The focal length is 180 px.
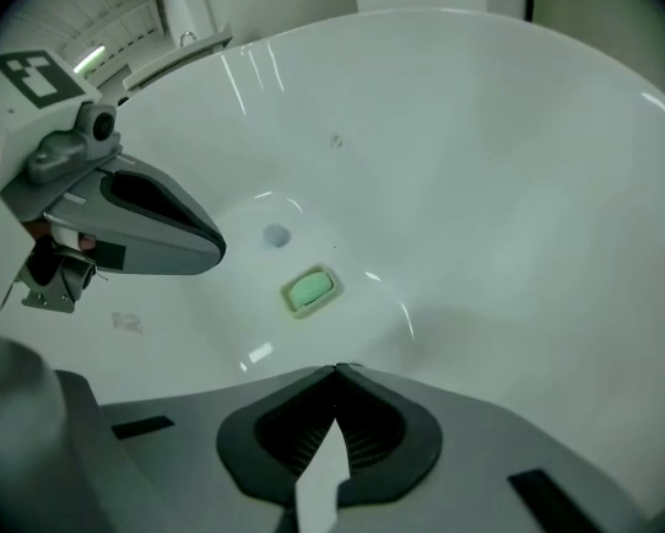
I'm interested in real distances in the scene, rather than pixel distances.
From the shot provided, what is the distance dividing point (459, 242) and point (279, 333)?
37.9 centimetres

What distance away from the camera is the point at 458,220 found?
21.9cm

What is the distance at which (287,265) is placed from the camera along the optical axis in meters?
0.448

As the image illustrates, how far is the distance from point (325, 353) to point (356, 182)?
0.336m

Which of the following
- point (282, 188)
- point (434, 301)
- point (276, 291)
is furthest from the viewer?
point (282, 188)

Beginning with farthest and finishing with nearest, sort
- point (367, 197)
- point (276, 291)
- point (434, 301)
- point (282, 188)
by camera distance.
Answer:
point (282, 188)
point (276, 291)
point (367, 197)
point (434, 301)

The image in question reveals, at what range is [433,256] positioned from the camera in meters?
0.271

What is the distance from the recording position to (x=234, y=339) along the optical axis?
0.401m

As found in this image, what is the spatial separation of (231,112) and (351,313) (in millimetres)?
687

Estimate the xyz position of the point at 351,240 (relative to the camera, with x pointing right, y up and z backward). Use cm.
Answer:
(4.3, 6.0, -41.4)

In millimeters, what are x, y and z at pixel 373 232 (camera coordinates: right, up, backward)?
(82, 68, -362)

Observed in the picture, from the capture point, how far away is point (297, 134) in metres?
0.392

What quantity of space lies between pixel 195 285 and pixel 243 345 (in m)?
0.242

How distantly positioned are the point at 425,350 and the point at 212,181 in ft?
2.481

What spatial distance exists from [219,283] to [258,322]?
17.4cm

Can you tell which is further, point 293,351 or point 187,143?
point 187,143

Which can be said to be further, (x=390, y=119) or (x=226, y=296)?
(x=226, y=296)

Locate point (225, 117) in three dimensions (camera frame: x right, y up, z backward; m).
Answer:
(-0.343, 0.476, -0.458)

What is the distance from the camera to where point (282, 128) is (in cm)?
41.2

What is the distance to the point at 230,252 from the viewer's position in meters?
0.502

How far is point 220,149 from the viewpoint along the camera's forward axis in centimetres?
50.3

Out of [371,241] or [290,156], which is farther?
[290,156]

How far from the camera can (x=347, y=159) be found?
32.3 cm
